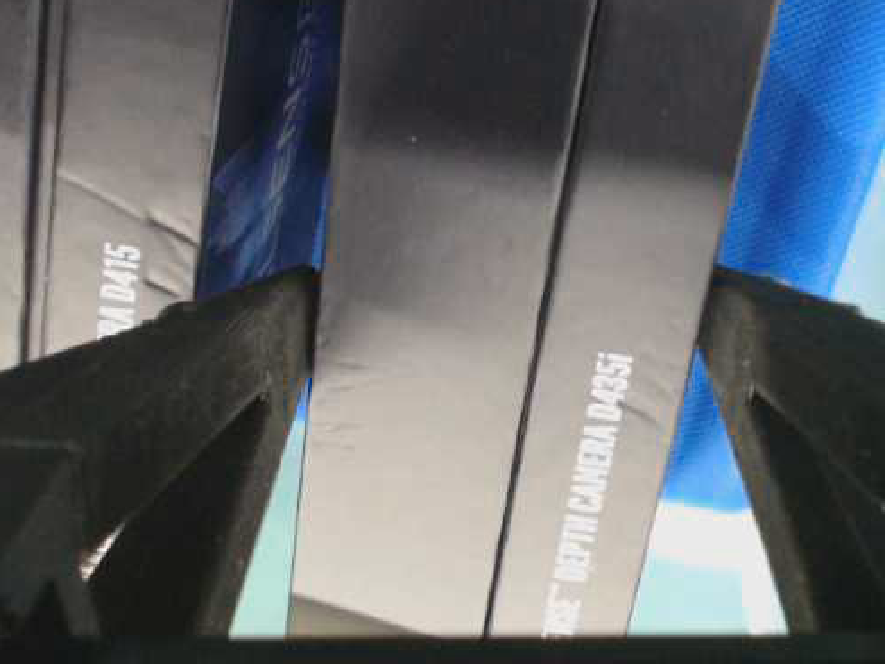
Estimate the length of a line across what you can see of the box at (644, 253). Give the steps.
Real span ≈ 1.9 cm
Opposite edges: (561, 236), (710, 268)
Span in pixels = sqrt((710 - 561)^2 + (268 - 236)^2) = 152 px
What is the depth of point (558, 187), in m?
0.139
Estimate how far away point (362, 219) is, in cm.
14.2
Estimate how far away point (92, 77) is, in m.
0.148
